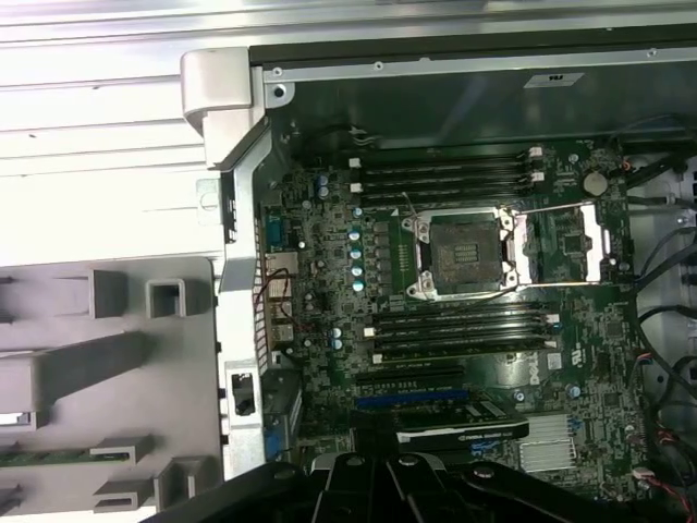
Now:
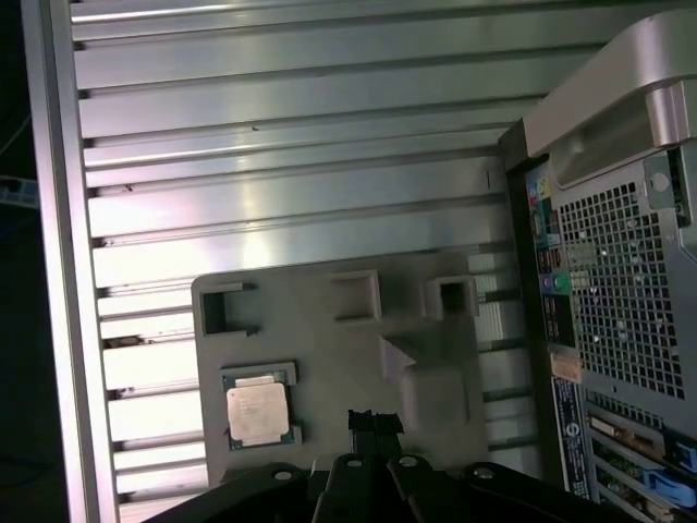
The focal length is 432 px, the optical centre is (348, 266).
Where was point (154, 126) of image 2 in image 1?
out of view
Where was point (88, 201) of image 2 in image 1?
out of view
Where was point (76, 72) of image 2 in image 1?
out of view
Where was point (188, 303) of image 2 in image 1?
out of view
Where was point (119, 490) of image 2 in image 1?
out of view
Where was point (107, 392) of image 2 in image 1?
out of view
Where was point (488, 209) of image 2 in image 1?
hidden
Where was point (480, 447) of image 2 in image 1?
[210, 441]
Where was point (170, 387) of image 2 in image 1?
out of view
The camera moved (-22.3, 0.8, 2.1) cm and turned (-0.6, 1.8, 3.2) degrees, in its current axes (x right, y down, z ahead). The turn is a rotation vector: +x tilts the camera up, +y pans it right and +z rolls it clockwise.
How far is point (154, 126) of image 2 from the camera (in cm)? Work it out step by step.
Same point in image 1: out of view, so can't triangulate
Depth by eye ≈ 34.0 cm
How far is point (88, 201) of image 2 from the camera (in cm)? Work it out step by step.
Same point in image 1: out of view, so can't triangulate
Depth by eye ≈ 33.6 cm
